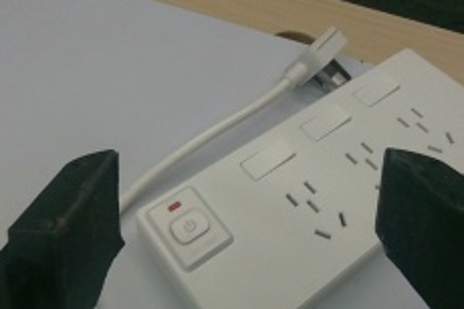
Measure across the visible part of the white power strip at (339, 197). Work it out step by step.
True size: about 8.6 cm
Edges: (287, 119), (375, 252)
Size in pixels = sqrt((375 - 287)^2 + (252 - 119)^2) = 159 px
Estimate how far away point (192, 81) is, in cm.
30.8
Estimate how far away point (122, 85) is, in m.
0.304
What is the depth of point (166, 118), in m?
0.288
